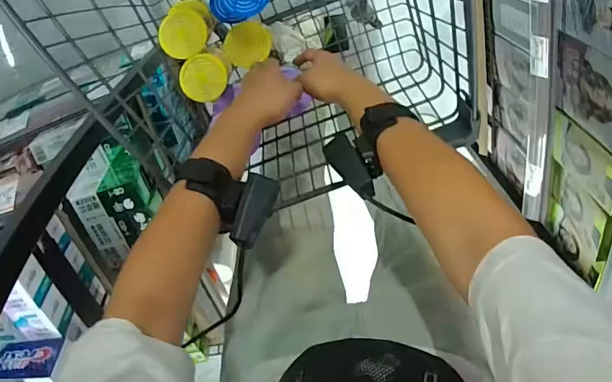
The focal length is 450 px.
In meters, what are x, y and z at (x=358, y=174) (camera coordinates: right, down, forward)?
(0.053, -0.017, 0.445)

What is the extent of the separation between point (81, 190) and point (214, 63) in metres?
0.348

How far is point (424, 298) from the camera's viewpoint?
587 millimetres

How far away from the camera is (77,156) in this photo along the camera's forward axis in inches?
18.89

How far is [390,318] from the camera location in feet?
1.721

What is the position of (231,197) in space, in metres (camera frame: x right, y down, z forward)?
(-0.072, 0.006, 0.423)

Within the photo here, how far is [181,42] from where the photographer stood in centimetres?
56.3

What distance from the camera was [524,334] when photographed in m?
0.233

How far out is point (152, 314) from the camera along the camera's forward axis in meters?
0.340

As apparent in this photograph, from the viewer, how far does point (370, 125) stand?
43.3cm

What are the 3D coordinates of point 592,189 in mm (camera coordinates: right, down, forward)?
(512, -5, 676)

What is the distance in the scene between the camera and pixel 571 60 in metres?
0.658

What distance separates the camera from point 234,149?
1.440 ft
